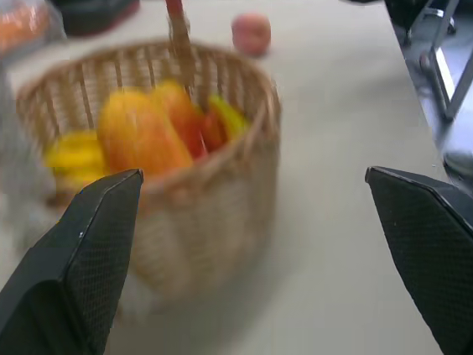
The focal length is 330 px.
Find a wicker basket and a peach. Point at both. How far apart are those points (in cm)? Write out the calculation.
Wicker basket: at (205, 216), depth: about 17.2 cm
Peach: at (252, 28), depth: about 46.7 cm
Offset across the image: about 21.9 cm
Depth offset = 46.7 - 17.2 = 29.5 cm
Straight-line distance = sqrt(offset across the image^2 + depth offset^2) = sqrt(21.9^2 + 29.5^2) = 36.7 cm
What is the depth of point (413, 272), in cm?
7.9
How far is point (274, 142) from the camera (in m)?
0.192
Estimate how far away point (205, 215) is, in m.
0.172
